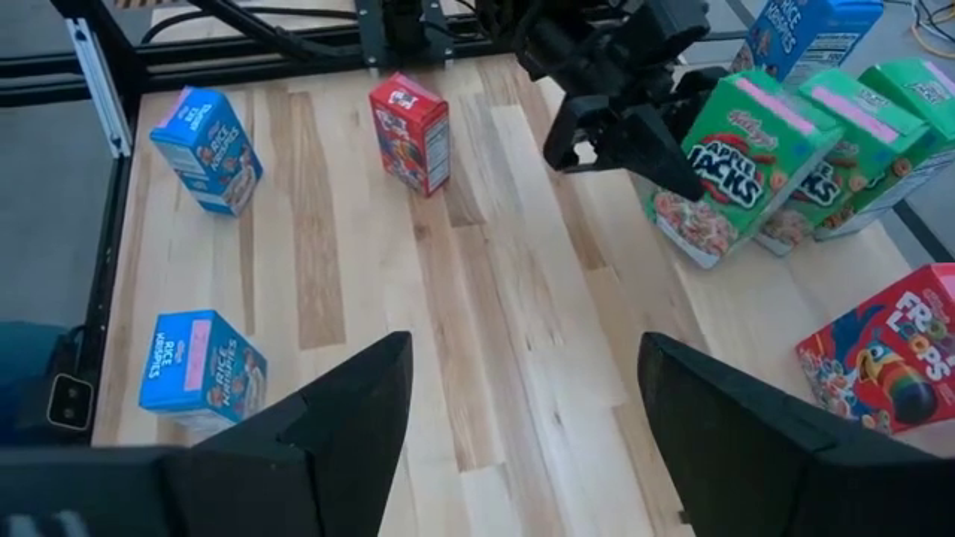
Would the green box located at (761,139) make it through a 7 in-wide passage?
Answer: yes
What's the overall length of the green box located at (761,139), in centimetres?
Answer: 12.5 cm
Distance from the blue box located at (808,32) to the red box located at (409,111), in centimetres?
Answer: 34.9 cm
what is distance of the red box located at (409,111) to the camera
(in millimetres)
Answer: 487 mm
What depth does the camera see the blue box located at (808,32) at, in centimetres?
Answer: 37.4 cm
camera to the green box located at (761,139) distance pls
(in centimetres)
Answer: 29.7 cm
